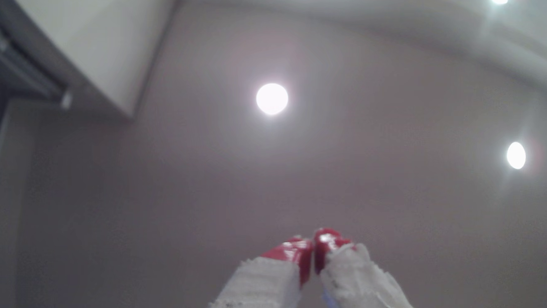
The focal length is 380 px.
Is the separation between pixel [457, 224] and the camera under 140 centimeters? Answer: Yes.
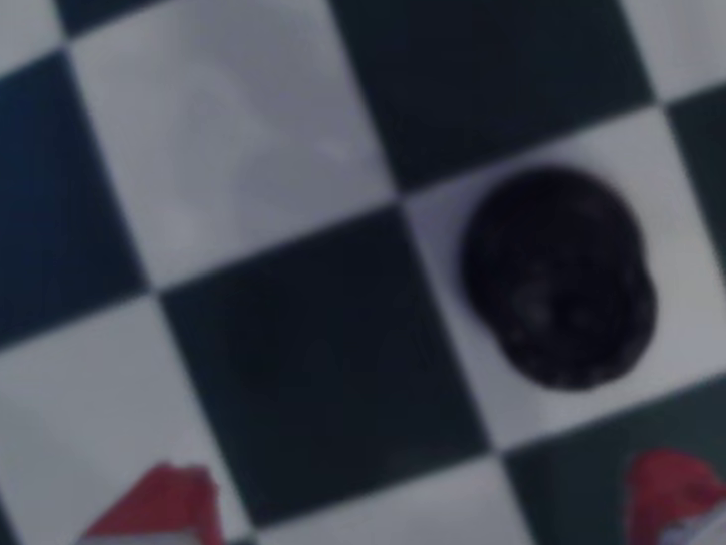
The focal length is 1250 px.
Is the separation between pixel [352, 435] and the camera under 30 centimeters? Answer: Yes.
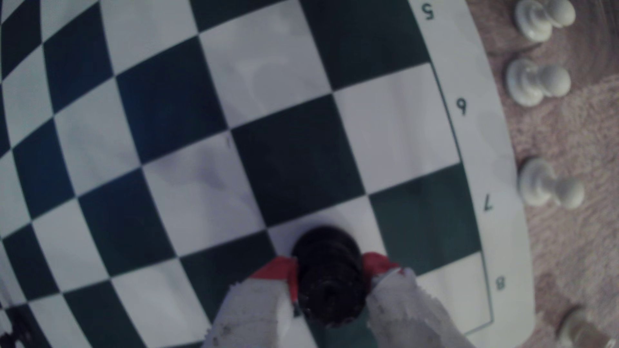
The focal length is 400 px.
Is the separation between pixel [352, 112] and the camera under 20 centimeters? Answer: Yes.
